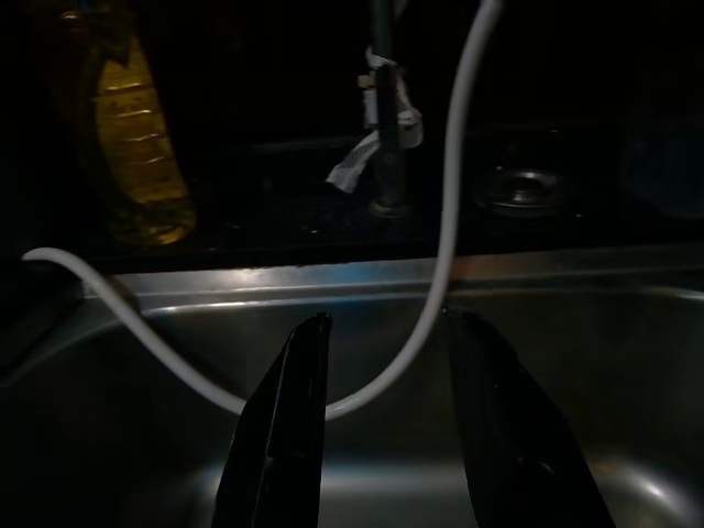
Prompt: Find the real distance, not the image one, between the tap at [383, 133] and the surface at [378, 219]. Answer in a sentence.
Response: The tap at [383, 133] and the surface at [378, 219] are 82 mm apart.

Prompt: If I'm looking through this camera, how far away is the surface at [304, 211]? Answer in a sentence.
Response: Measured from the camera, the surface at [304, 211] is 370 mm away.

Prompt: Give the 3D distance separating the surface at [304, 211] and the surface at [353, 202]. Answer in a sentence.
Response: The Euclidean distance from the surface at [304, 211] to the surface at [353, 202] measures 42 mm.

Prompt: Depth of the tap at [383, 133] from the viewer? Answer in a sentence.
Response: The tap at [383, 133] sits 278 mm from the camera.

Prompt: Compute the depth of the surface at [353, 202] in camera coordinates. Answer in a sentence.
Response: The distance from the camera to the surface at [353, 202] is 369 mm.

Prompt: Which sits further from the lens, the surface at [383, 66] or the surface at [183, 176]? Answer in a sentence.
Response: Depth comparison of the surface at [183, 176] and the surface at [383, 66]: the farther is the surface at [183, 176].

Prompt: What depth does the camera see the surface at [72, 374] at? Answer in a sentence.
Response: The surface at [72, 374] appears at a camera distance of 309 mm.

Prompt: How far off is the surface at [141, 387] from the surface at [183, 176]? Answer in a sentence.
Response: From the surface at [183, 176] to the surface at [141, 387] it is 166 mm.

